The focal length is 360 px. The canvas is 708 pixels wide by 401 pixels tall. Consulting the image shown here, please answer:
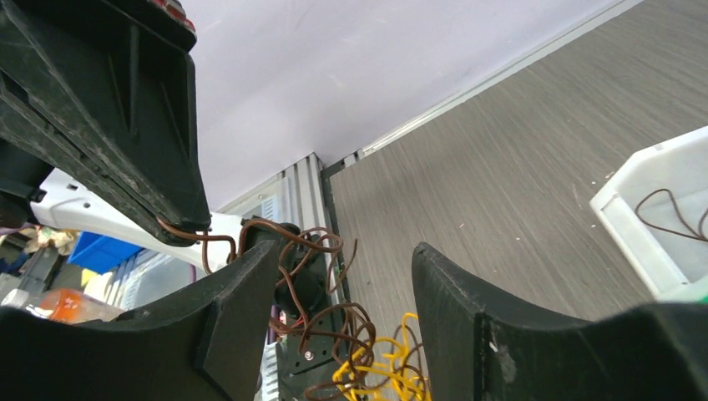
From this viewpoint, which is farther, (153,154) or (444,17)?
(444,17)

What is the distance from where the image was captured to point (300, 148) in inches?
28.15

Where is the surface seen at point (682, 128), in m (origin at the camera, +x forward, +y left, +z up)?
(0.380, -0.354, 0.082)

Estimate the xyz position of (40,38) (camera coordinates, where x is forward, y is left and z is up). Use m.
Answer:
(0.100, 0.087, 0.047)

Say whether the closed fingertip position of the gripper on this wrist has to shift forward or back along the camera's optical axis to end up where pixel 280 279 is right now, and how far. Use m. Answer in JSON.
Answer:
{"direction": "forward", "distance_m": 0.264}

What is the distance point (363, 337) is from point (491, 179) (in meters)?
0.26

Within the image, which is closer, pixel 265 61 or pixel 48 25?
pixel 48 25

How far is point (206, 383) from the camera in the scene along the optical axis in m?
0.08

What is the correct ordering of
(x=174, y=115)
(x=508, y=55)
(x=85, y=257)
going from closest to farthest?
(x=174, y=115), (x=508, y=55), (x=85, y=257)

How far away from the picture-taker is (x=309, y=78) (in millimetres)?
618

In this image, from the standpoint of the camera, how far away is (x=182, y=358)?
0.214ft

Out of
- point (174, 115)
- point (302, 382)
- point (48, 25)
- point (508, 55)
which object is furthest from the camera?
point (508, 55)

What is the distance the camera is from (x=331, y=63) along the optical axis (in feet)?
1.99

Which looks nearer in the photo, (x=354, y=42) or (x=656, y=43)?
(x=656, y=43)

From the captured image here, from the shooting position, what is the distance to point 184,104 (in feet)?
0.47

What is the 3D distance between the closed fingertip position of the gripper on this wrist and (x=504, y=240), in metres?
0.32

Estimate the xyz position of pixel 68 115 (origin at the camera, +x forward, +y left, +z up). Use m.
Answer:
(0.104, 0.082, 0.026)

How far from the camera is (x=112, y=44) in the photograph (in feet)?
0.42

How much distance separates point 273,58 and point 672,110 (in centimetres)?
53.3

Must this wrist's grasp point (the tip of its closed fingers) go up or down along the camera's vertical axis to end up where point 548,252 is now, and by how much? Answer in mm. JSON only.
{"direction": "down", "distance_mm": 32}

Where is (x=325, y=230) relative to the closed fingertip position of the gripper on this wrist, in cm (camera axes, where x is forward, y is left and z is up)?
(42.1, 3.5, -2.1)

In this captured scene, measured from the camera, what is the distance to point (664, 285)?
28.0cm

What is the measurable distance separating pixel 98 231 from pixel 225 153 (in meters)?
0.34

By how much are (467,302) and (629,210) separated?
1.054 feet

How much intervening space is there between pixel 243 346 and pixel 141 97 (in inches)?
3.79

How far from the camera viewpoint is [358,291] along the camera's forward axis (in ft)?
1.56

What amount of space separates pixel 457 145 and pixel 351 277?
248mm
